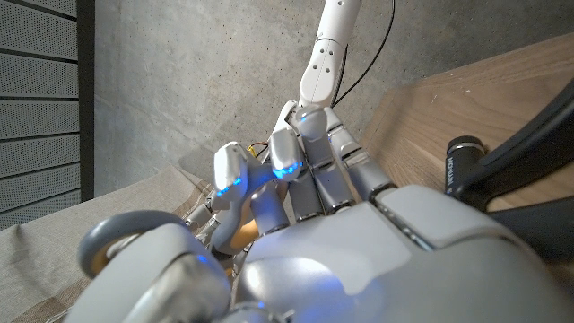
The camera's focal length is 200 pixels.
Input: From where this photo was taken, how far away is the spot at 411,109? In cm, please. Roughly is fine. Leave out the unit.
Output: 39
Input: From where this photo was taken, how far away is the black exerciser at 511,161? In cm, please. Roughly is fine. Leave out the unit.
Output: 12
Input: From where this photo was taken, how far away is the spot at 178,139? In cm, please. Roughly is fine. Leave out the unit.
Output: 114
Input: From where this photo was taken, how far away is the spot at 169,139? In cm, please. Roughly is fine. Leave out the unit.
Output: 116
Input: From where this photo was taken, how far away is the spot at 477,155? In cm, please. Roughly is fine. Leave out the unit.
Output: 15
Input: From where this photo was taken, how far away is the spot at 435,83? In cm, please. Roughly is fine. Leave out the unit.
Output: 33
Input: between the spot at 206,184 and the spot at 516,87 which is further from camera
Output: spot at 206,184
